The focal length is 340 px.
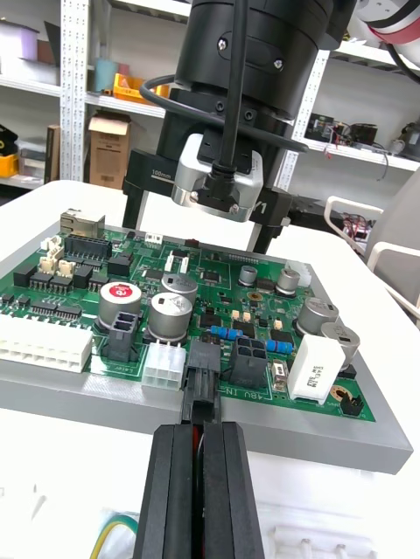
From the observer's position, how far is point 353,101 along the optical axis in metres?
2.43

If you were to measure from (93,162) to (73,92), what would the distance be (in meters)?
0.41

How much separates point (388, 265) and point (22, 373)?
1.14 metres

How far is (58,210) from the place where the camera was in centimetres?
64.1

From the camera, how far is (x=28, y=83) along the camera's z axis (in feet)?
6.68

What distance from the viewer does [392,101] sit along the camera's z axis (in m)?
2.42

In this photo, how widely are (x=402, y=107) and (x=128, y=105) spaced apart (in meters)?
1.93

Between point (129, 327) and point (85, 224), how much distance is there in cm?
11.6

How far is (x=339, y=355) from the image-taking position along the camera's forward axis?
0.401ft

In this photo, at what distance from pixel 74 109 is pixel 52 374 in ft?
7.69

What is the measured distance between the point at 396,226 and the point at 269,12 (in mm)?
1211

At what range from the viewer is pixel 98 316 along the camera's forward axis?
0.493 ft

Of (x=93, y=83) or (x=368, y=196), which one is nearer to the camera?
(x=93, y=83)

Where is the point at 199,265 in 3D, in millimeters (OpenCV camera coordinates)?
(-4, -8, 218)

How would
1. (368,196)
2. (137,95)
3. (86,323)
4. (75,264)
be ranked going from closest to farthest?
(86,323) → (75,264) → (137,95) → (368,196)

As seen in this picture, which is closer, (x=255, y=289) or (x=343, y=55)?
(x=255, y=289)

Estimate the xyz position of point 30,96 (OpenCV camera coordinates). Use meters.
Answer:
(-1.189, -1.227, 2.285)

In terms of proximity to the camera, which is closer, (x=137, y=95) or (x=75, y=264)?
(x=75, y=264)

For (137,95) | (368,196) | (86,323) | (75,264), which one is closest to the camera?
(86,323)

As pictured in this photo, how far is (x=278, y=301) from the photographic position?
0.20m

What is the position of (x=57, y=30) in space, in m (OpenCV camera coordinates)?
(-0.873, -1.452, 1.978)

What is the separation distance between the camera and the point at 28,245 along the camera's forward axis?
7.96 inches

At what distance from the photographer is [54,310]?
15.2 cm
